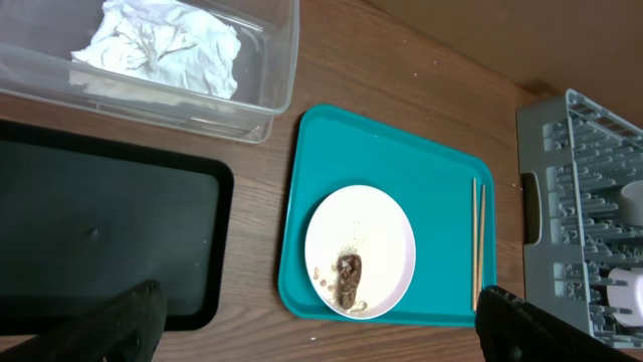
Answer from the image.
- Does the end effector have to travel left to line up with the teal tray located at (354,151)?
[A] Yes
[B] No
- B
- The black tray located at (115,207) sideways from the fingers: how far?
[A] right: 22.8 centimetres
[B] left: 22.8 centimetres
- B
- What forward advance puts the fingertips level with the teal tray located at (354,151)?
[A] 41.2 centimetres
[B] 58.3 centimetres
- A
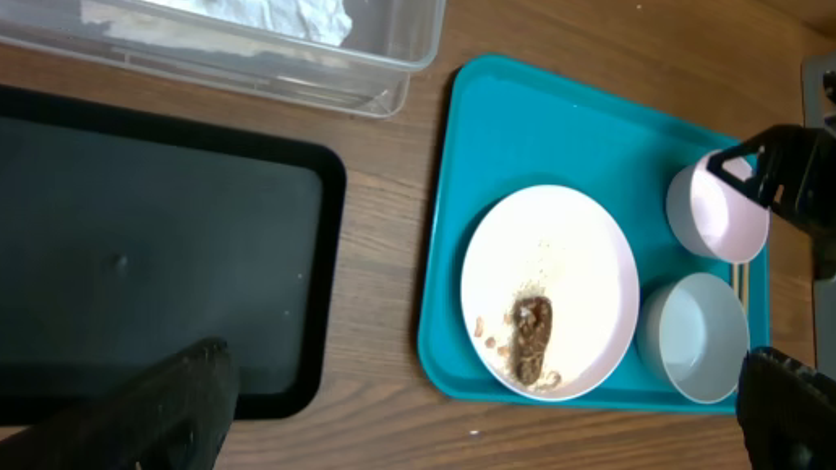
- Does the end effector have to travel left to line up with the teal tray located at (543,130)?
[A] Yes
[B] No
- B
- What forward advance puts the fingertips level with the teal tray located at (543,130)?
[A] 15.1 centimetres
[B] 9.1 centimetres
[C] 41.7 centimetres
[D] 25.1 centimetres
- C
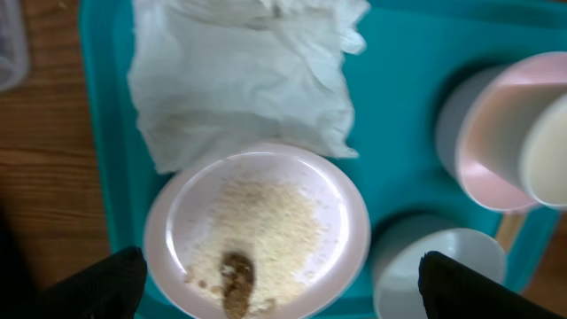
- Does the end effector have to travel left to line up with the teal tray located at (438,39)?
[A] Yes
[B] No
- B
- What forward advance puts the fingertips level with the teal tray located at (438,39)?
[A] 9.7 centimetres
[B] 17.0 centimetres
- B
